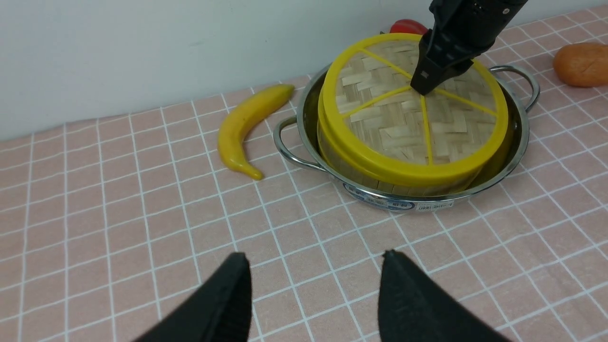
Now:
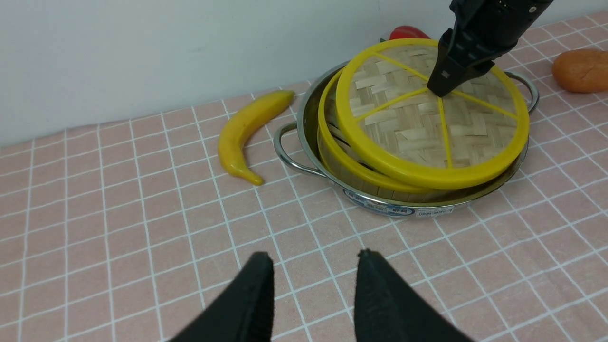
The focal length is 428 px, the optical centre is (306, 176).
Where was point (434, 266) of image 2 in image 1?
[434, 260]
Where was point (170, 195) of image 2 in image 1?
[169, 190]
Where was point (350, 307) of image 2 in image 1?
[350, 301]
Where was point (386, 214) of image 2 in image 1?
[386, 208]
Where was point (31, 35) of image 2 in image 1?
[29, 29]
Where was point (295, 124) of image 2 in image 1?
[295, 118]
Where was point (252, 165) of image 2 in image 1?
[252, 159]
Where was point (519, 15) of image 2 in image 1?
moved
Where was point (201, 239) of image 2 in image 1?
[200, 234]
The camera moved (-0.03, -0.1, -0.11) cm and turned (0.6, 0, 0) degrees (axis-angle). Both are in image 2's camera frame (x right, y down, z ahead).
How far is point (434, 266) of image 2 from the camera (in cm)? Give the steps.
In image 1: (434, 260)
Lens distortion: small
Corrected for the turn = (434, 260) rotated by (-0.6, 0, 0) degrees = (434, 265)
Disparity in y = 265 − 266 = -1 px, too small to triangulate
Depth ≈ 47.5 cm
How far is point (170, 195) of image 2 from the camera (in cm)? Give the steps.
In image 1: (169, 190)
Lens distortion: small
Corrected for the turn = (169, 190) rotated by (-0.6, 0, 0) degrees = (169, 194)
Disparity in x = 169 − 170 = -1 px, too small to triangulate
Depth ≈ 55.7 cm
